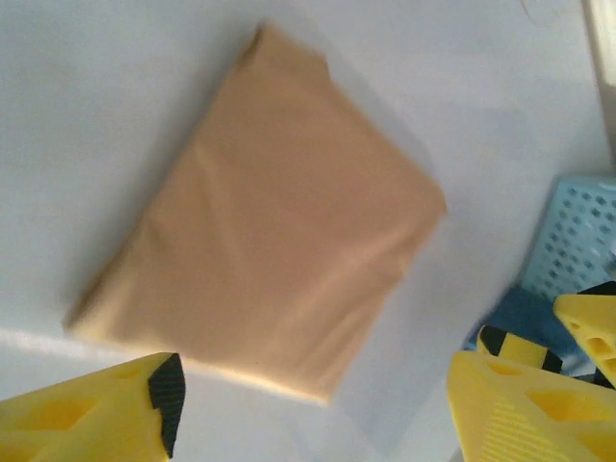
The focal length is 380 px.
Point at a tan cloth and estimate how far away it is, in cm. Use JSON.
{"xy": [290, 217], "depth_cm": 21.8}
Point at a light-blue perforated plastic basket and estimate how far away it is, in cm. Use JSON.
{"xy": [572, 260], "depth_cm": 45.7}
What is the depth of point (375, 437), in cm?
46.8
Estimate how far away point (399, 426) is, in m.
0.492
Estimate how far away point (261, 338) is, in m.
0.236
